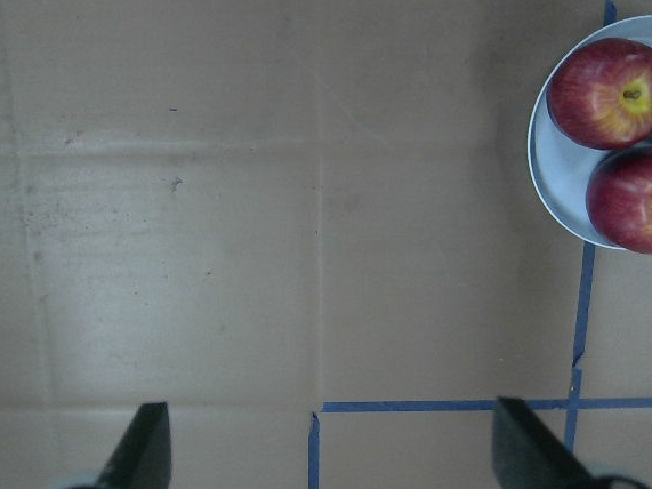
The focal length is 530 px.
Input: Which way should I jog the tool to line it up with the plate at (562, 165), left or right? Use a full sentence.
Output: Horizontally, the plate at (562, 165) is offset from the gripper to the right.
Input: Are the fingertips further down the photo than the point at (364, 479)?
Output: No.
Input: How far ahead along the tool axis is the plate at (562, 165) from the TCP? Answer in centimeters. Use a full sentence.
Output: The approach depth from the fingertips to the plate at (562, 165) is about 28.5 cm.
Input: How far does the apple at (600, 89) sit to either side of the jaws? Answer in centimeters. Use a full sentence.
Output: In the left-right direction, the apple at (600, 89) is displaced from the claw by 19.9 cm to the right.
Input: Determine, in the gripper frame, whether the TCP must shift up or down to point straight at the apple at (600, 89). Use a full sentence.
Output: In the gripper frame, pointing straight at the apple at (600, 89) requires the gripper to move up.
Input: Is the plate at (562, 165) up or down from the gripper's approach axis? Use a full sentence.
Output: In the gripper's own frame, the vertical direction toward the plate at (562, 165) is up.
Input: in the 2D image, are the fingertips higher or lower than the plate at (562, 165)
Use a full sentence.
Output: The fingertips are lower in the 2D image.
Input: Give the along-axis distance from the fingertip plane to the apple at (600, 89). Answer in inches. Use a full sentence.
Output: The fingertips would draw level with the apple at (600, 89) after a forward move of 8.6 in.
